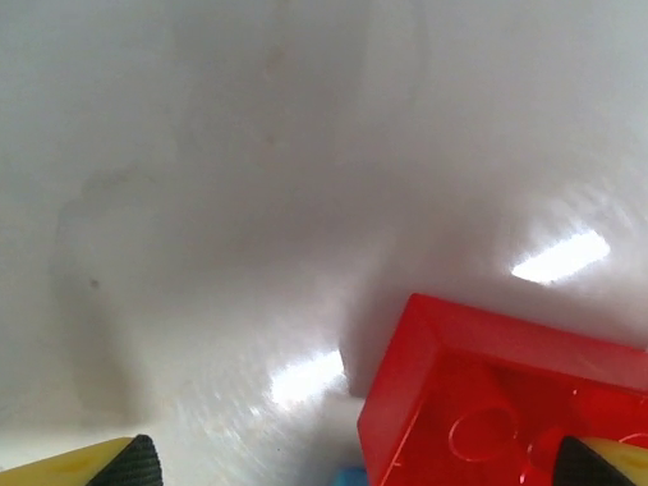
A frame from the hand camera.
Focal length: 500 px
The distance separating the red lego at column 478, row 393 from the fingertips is 0.026 metres.
